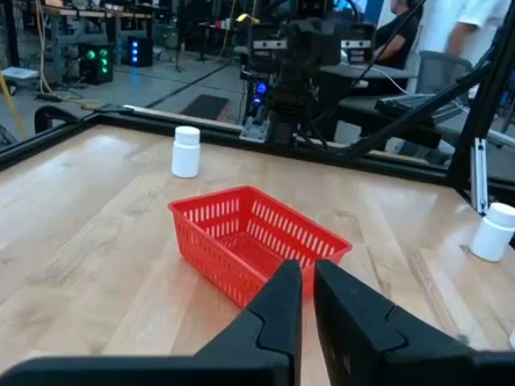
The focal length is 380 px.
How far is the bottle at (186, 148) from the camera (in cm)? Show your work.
Actual size ≈ 7.6 cm
Endpoints: (186, 126), (186, 177)
Apparent size = 177 - 126 = 51 px
Distance from the camera = focal length · actual size / apparent size = 380 · 7.6 / 51 = 56.6 cm
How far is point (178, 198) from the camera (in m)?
0.51
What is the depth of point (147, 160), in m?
0.60
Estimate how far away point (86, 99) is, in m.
3.38
